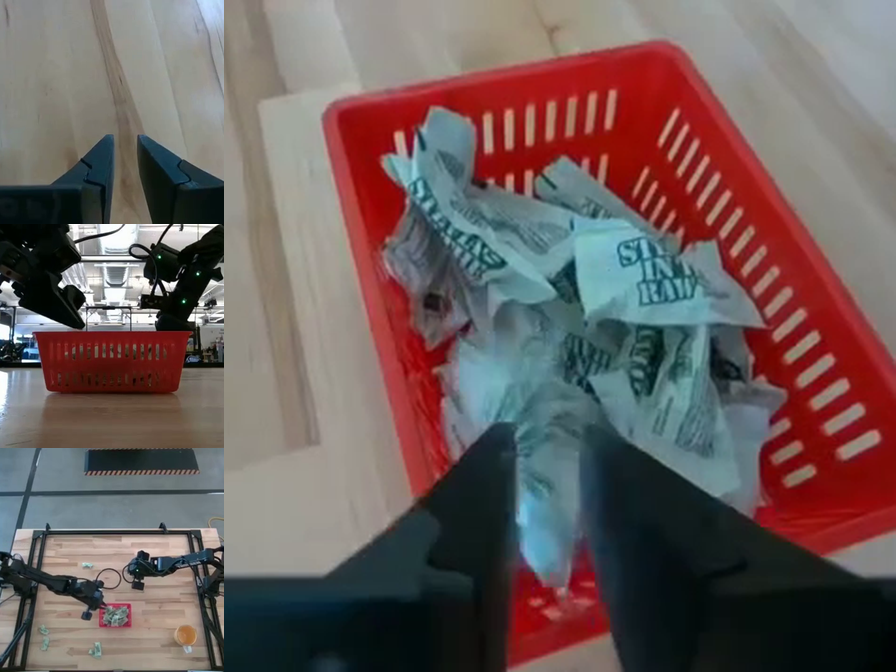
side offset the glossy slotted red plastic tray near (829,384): Right 7.6 cm.
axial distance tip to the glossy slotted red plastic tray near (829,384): 4.7 cm.
